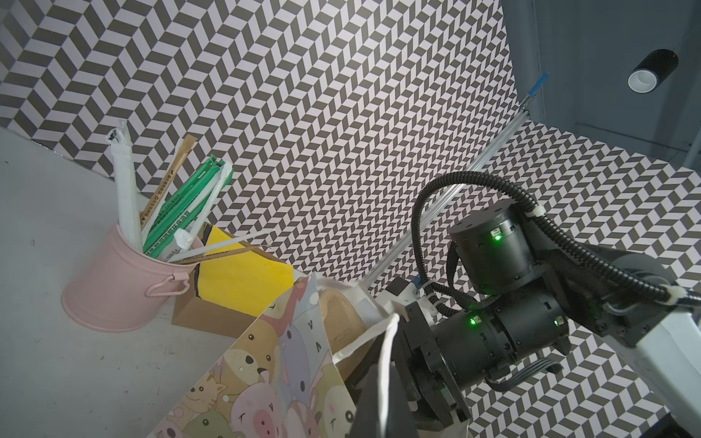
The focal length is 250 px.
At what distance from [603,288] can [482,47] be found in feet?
2.595

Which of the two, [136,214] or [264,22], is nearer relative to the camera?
[136,214]

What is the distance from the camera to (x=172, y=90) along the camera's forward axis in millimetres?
465

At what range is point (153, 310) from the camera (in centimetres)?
32.2

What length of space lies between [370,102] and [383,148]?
0.131 metres

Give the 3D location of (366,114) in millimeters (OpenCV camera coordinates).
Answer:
(-27, -321, 665)

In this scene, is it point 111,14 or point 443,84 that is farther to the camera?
point 443,84

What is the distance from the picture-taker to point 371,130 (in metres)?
0.697

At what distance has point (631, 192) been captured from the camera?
63.2cm

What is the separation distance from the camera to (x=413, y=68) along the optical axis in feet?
2.160

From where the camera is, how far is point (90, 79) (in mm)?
413

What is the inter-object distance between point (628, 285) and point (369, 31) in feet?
2.137

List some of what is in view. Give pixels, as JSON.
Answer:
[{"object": "cartoon-printed paper bag", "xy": [273, 371]}]

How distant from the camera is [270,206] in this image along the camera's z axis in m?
0.668

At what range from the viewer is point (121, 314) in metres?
0.294

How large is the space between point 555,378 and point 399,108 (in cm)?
75.4

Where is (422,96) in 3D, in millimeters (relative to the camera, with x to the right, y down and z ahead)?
(138, -395, 716)
